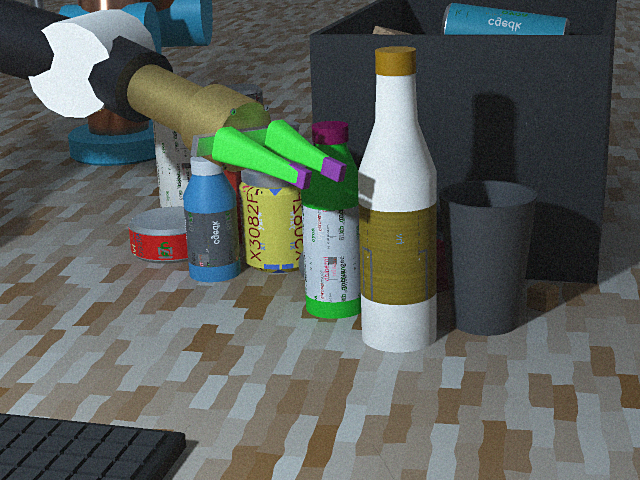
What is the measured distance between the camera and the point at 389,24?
3.963 feet

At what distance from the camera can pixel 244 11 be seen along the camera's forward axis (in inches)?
117.61

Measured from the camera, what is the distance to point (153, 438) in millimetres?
665

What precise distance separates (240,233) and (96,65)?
0.285 m

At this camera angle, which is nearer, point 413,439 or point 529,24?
point 413,439

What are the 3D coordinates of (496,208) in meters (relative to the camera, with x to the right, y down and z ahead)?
(0.134, -0.024, 0.787)

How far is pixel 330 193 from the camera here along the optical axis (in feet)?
2.760

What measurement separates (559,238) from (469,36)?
0.645ft

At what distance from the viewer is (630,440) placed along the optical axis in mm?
674

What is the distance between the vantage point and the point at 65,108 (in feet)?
2.801

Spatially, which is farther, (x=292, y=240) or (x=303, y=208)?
(x=292, y=240)

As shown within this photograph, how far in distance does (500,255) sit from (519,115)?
0.157 m

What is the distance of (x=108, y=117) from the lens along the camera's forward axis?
4.564ft

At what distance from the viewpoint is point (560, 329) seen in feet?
2.757

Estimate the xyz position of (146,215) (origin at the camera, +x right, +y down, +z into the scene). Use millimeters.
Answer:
(-176, -25, 1055)

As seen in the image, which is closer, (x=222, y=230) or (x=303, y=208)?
(x=303, y=208)

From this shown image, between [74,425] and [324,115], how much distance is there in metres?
0.391

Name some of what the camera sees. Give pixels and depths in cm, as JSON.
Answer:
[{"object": "bottle", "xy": [397, 215], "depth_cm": 77.4}, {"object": "cup", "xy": [486, 252], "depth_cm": 80.3}]
